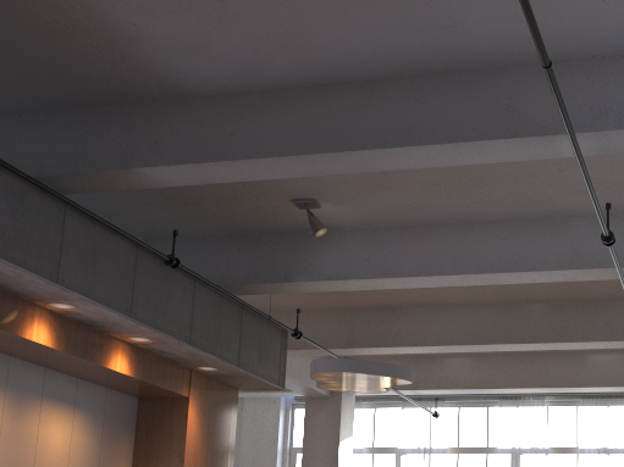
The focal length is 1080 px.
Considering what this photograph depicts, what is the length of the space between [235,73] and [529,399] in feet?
38.2

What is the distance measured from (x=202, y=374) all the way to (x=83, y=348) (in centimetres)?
206

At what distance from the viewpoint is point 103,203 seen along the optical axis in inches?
391

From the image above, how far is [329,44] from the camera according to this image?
6780 millimetres

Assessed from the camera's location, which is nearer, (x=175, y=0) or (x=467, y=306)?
(x=175, y=0)

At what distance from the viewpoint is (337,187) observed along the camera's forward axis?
914 cm

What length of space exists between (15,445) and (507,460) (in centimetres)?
1029

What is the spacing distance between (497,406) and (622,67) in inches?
469

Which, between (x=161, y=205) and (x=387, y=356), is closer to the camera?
(x=161, y=205)

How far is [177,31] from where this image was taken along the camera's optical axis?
677cm

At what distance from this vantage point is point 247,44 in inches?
270

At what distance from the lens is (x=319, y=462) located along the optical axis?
15.5m

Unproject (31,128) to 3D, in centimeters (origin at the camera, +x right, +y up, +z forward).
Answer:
(-200, 74, 806)

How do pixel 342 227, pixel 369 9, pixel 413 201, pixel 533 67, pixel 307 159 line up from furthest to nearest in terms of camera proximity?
pixel 342 227, pixel 413 201, pixel 307 159, pixel 533 67, pixel 369 9

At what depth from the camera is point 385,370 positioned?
33.3 ft

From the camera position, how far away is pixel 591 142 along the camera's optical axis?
6649 mm

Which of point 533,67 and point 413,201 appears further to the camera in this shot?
point 413,201

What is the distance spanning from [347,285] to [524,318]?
2.96m

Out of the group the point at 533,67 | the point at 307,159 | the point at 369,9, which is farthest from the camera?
the point at 307,159

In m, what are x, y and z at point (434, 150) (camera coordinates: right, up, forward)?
(0.78, 0.53, 6.96)

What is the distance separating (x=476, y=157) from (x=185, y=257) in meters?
4.41

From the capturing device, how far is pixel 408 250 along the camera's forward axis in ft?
32.4

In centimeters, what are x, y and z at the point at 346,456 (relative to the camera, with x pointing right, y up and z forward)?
(50, -328, 1570)
